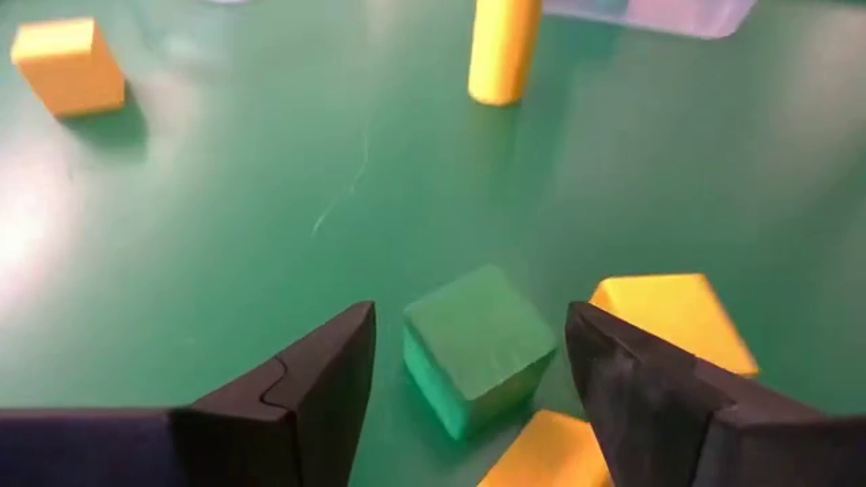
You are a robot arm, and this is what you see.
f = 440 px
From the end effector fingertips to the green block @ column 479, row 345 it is six millimetres.
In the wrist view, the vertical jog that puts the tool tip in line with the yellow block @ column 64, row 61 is sixty-eight millimetres up.
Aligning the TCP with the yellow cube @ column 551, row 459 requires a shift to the right.
